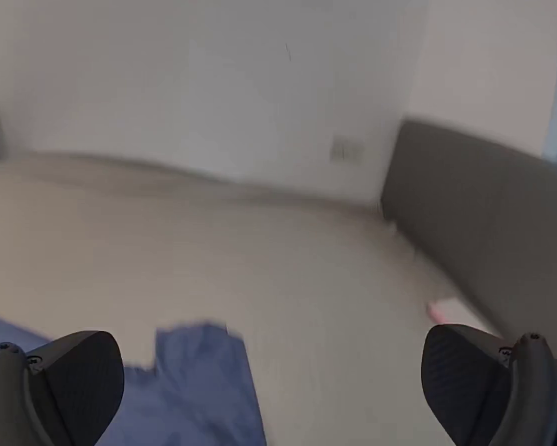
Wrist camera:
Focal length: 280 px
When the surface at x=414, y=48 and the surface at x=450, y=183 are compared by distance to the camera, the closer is the surface at x=450, y=183.
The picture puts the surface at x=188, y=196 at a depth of 1.08 m.
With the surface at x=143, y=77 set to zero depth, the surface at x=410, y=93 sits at 0.21 m.
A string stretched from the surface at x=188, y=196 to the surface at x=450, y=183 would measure 1.03 m.
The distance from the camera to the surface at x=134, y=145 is 1.24 m.
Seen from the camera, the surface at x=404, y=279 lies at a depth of 0.86 m.
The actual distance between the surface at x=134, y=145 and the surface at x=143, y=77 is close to 0.34 m.
